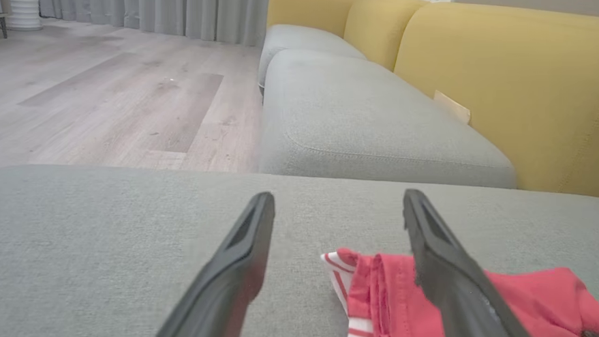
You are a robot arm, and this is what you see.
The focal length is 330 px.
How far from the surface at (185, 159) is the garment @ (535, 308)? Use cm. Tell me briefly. Between the garment @ (535, 308) and the surface at (185, 159), the distance is 114.4 cm.
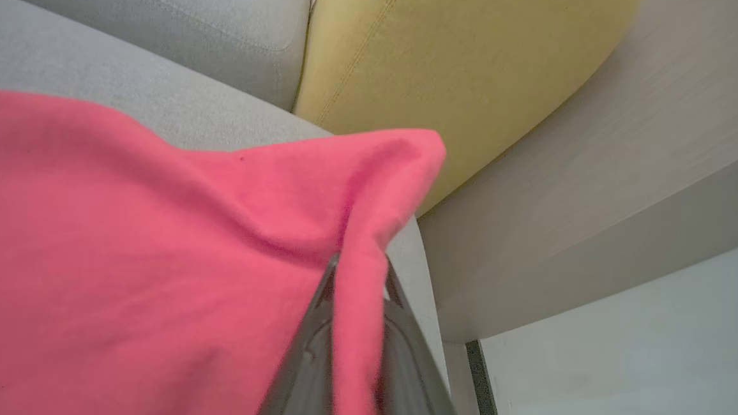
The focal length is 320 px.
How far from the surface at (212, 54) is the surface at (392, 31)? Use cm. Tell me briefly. Between the surface at (392, 31) and the surface at (212, 54), the distance is 23.6 cm.
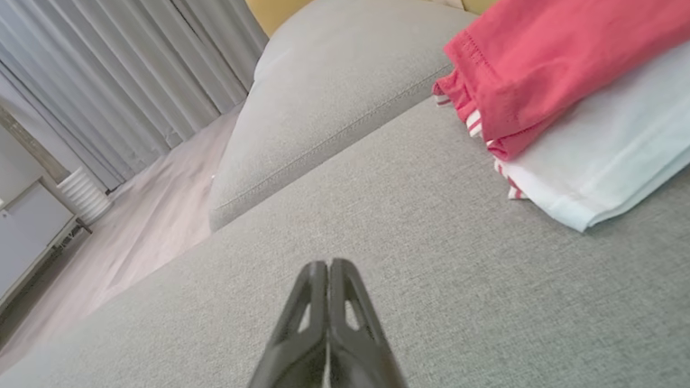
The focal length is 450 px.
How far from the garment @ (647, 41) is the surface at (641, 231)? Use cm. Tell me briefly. Between the surface at (641, 231) and the garment @ (647, 41), the distance is 8.0 cm.
